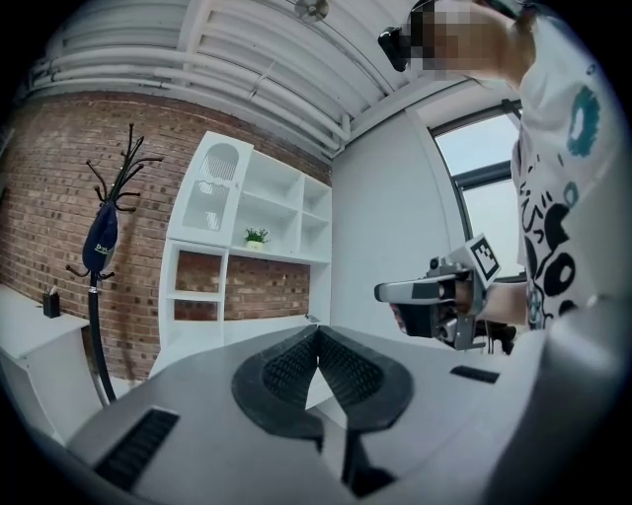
Seen from the camera, the spot at (x=340, y=306) lies at a depth of 137.4 cm.
The segment joining the spot at (x=286, y=149) and the spot at (x=340, y=306) has a length of 169.2 cm.
The distance between the lens and the spot at (x=263, y=190) is 108.4 cm.
The distance between the lens and the spot at (x=283, y=226) is 110.6 cm.
